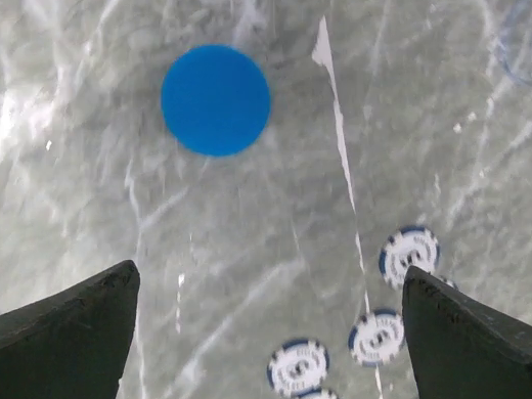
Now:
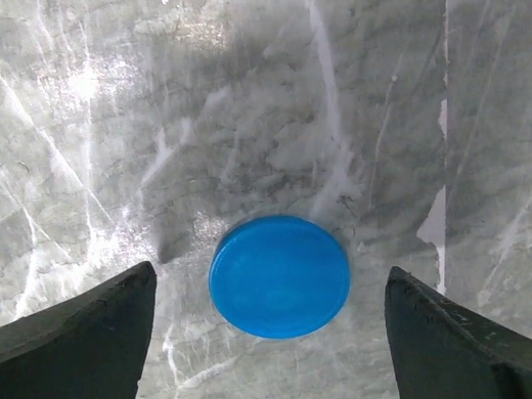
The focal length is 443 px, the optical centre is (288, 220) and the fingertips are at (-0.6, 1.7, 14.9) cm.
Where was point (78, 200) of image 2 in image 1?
[47, 38]
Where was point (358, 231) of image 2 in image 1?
[269, 57]
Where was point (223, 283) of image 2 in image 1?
[172, 107]
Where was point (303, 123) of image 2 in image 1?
out of view
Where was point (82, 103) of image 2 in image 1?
out of view
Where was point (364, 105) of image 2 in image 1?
out of view
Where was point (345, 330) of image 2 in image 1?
[272, 151]
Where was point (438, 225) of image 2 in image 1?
[325, 49]
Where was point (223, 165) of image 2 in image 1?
[164, 2]
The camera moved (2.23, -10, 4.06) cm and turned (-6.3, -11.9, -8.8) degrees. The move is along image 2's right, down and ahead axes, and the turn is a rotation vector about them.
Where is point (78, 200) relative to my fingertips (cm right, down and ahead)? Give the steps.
Match in image 1: (47, 38)
Lens distortion: small
With the camera's turn undone = (47, 38) rotated by (6.3, 11.9, 8.8) degrees = (178, -32)
Shift in y = -32 − 200 = -232 px
Pixels from centre = -32 − 220 = -252 px
Depth = (focal length × move down − pixels from centre × move ahead) / shift = (443 × (-10) − (-252) × 4.06) / (-232) = (-4430 − (-1023.12)) / (-232) = -3406.88 / (-232) = 14.7 cm
Right of the camera = (x − centre x) × depth / focal length = (78 − 288) × 14.7 / 443 = -7.0 cm
Down from the camera = (y − centre y) × depth / focal length = (200 − 220) × 14.7 / 443 = -0.7 cm
From the fingertips = (right, down, depth) − fingertips = (-7.0, -0.7, 14.7) − (-0.6, 1.7, 14.9) = (-6.4, -2.4, -0.2) cm
Between the fingers? no
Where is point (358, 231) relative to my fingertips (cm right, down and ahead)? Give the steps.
Match in image 1: (269, 57)
Lens distortion: small
With the camera's turn undone = (269, 57) rotated by (6.3, 11.9, 8.8) degrees = (394, 2)
Shift in y = 2 − 231 = -229 px
Pixels from centre = 2 − 220 = -218 px
Depth = (focal length × move down − pixels from centre × move ahead) / shift = (443 × (-10) − (-218) × 4.06) / (-229) = (-4430 − (-885.08)) / (-229) = -3544.92 / (-229) = 15.5 cm
Right of the camera = (x − centre x) × depth / focal length = (358 − 288) × 15.5 / 443 = 2.4 cm
Down from the camera = (y − centre y) × depth / focal length = (231 − 220) × 15.5 / 443 = 0.4 cm
From the fingertips = (right, down, depth) − fingertips = (2.4, 0.4, 15.5) − (-0.6, 1.7, 14.9) = (3.0, -1.3, 0.6) cm
Between the fingers? maybe
